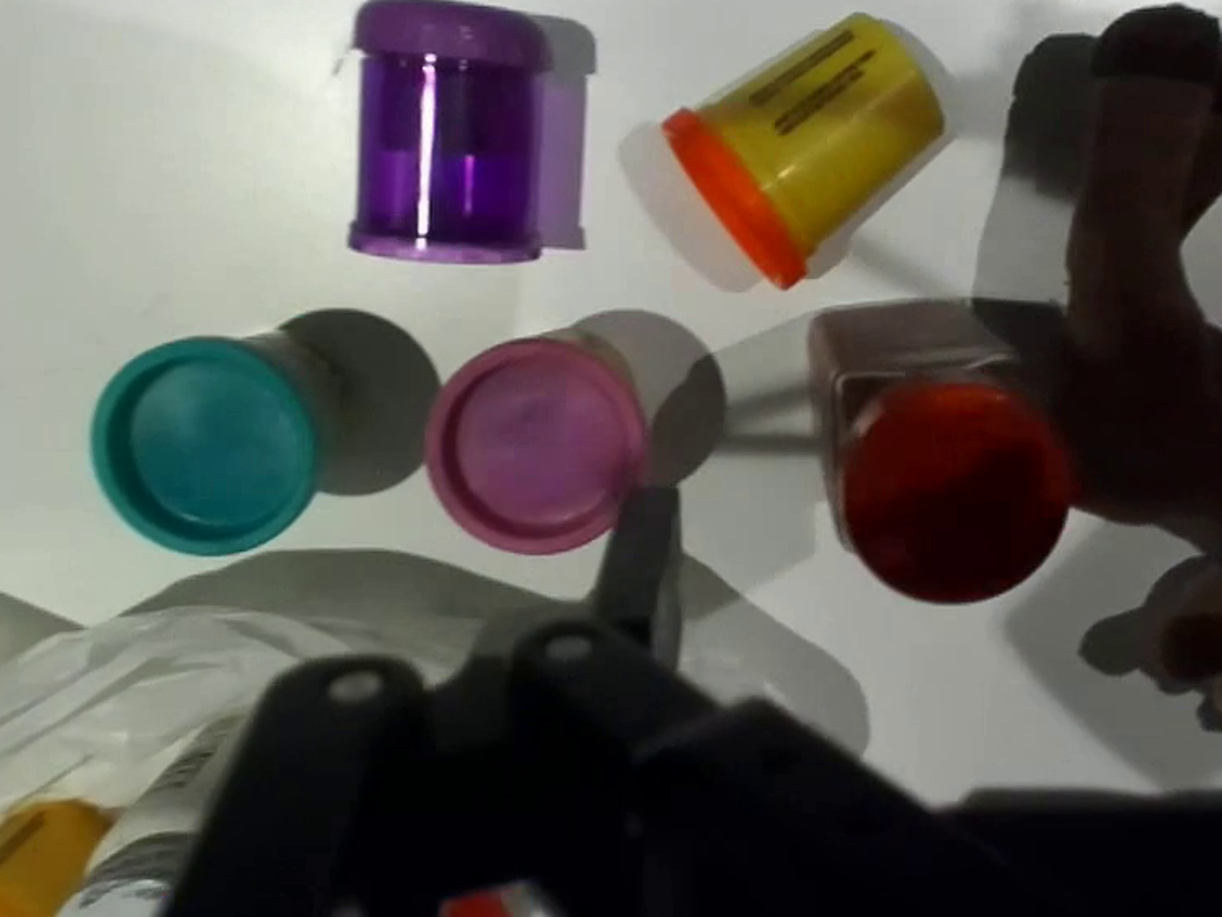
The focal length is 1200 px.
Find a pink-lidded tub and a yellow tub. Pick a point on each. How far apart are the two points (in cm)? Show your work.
Pink-lidded tub: pixel (540, 444), depth ~ 27.9 cm
Yellow tub: pixel (839, 128), depth ~ 27.6 cm
Gap in the image plane ~ 10.1 cm
Depth gap = 27.9 - 27.6 = 0.3 cm
Distance = sqrt(gap in the image plane**2 + depth gap**2) = sqrt(10.1**2 + 0.3**2) = 10.1 cm
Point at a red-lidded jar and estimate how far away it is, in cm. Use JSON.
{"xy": [955, 488], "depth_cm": 22.5}
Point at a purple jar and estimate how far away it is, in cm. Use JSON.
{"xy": [449, 137], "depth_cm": 27.4}
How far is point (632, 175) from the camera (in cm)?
31.8
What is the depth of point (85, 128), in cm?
31.1
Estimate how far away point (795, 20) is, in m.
0.311
